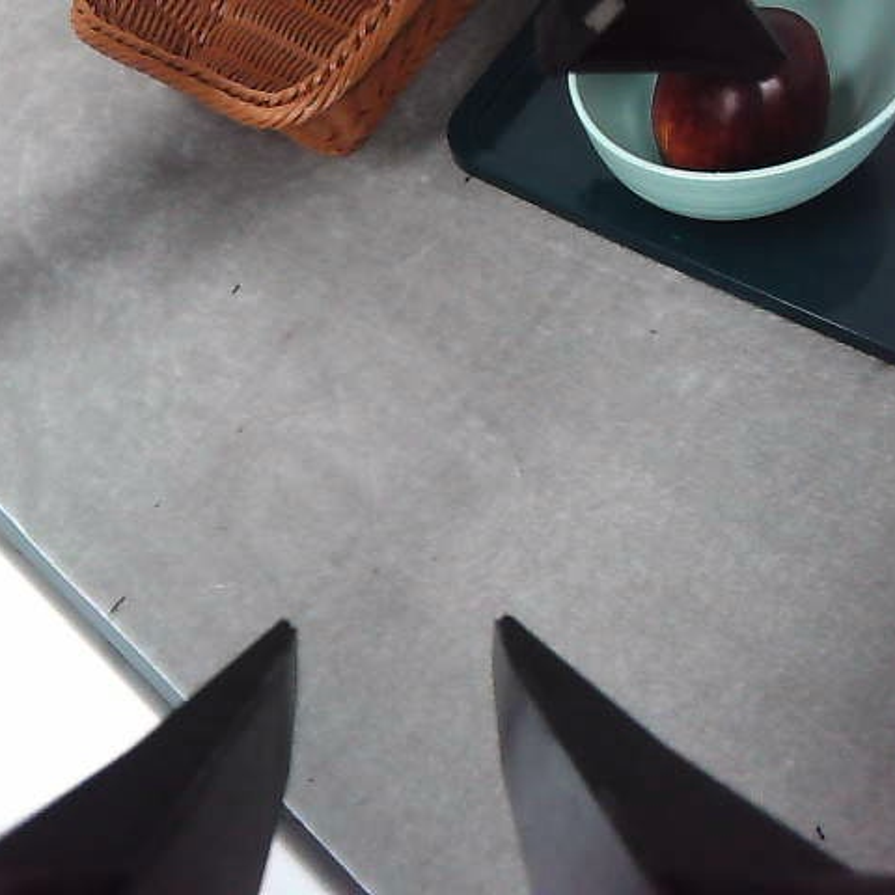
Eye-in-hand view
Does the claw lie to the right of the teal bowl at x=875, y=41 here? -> no
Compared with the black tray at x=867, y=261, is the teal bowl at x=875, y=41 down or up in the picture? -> up
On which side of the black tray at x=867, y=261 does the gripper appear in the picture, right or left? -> left
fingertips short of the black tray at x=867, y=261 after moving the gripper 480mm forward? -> no
